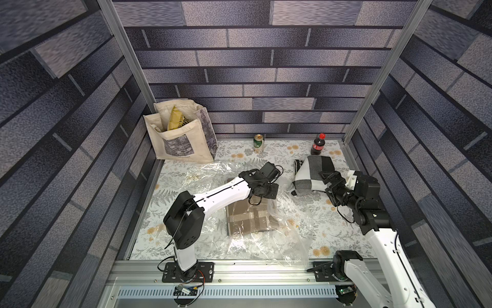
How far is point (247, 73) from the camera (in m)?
0.942
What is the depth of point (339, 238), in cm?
84.1
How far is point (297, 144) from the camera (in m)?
1.223
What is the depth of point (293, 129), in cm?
122.3
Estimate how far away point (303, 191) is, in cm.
95.6
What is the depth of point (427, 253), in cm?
70.6
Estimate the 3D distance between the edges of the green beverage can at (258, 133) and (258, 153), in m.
0.120
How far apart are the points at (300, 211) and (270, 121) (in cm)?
56.3
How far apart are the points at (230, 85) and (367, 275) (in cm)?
96.9
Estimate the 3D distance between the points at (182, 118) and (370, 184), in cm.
90.7
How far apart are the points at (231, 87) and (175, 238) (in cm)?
78.9
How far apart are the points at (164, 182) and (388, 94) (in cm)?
123.4
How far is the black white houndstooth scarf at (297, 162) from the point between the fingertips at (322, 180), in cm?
28.7
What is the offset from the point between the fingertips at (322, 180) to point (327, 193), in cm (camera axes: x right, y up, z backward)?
2.1, -5.2, 0.3
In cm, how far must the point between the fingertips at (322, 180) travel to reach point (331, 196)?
9.0
